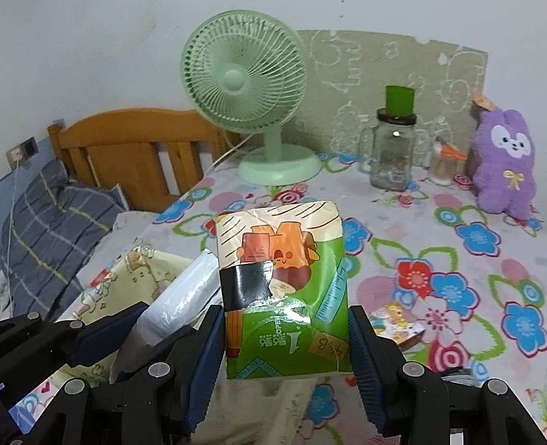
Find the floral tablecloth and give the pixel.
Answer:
(455, 293)

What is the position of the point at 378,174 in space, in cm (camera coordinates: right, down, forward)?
(18.8, -8.8, 50.3)

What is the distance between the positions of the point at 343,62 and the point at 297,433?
2.059 feet

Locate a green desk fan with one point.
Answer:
(247,88)

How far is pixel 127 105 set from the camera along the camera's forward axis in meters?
0.810

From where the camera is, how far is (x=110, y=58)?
727 mm

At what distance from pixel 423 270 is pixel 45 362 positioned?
1.285 ft

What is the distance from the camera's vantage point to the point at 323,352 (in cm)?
10.3

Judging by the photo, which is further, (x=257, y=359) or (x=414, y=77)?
(x=414, y=77)

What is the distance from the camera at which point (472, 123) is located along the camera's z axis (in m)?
0.490

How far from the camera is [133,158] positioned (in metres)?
0.887

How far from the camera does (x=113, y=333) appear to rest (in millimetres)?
126

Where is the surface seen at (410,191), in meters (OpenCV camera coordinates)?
(0.254, -0.060, 0.506)

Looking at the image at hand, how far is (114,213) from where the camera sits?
2.917ft

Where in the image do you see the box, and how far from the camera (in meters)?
(135, 274), 0.269 meters

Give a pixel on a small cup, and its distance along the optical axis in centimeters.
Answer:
(445,164), 49.1 centimeters

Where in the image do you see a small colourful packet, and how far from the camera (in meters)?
[398,322], 0.262 meters

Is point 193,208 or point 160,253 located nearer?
point 160,253

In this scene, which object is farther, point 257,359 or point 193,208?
point 193,208

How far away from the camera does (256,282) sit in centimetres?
11.4

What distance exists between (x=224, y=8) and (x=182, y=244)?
21.37 inches

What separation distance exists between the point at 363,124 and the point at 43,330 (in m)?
0.643

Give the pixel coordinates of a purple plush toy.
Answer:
(505, 164)
